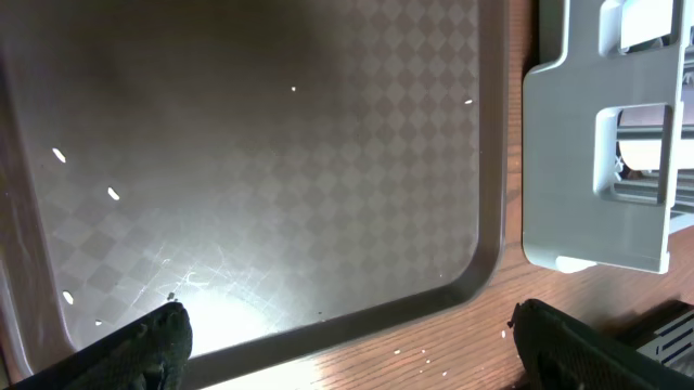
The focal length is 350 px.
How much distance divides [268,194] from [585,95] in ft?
0.749

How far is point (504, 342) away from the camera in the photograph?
32.3cm

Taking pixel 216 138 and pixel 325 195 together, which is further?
pixel 325 195

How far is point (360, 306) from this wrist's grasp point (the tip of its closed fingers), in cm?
15.7

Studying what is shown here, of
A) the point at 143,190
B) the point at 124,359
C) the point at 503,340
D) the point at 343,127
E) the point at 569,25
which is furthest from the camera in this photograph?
the point at 503,340

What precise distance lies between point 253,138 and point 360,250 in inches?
4.00

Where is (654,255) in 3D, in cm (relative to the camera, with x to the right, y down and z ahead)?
(19.6, 3.8, 22.4)

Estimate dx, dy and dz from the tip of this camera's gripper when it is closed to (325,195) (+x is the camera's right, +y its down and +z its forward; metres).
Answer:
(-0.014, -0.034, 0.127)

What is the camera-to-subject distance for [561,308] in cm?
35.2

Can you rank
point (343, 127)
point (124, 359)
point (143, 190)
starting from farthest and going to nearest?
point (343, 127)
point (143, 190)
point (124, 359)

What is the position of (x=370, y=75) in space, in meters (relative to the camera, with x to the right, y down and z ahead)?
(0.013, -0.077, 0.225)

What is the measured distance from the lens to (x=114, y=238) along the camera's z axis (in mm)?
177

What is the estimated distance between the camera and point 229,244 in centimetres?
20.2

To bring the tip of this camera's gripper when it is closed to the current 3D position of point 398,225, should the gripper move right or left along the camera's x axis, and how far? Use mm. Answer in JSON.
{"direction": "right", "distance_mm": 35}

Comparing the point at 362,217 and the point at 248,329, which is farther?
the point at 362,217

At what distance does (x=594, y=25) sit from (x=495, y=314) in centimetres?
23.6

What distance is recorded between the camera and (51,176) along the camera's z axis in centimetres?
16.2

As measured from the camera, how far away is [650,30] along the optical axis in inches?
8.94

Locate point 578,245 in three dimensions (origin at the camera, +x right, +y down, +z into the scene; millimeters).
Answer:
(174, 38, 267)

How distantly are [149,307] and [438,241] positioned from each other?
0.194 meters

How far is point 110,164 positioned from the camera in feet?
0.563

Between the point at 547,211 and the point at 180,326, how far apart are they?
28.3 centimetres

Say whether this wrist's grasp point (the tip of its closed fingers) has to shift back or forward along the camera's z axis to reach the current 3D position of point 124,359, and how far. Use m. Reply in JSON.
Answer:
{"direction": "back", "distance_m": 0.026}

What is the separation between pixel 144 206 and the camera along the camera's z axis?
0.593 feet

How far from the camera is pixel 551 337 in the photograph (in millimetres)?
80

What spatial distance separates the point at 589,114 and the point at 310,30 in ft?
0.654

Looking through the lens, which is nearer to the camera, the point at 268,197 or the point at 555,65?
the point at 268,197
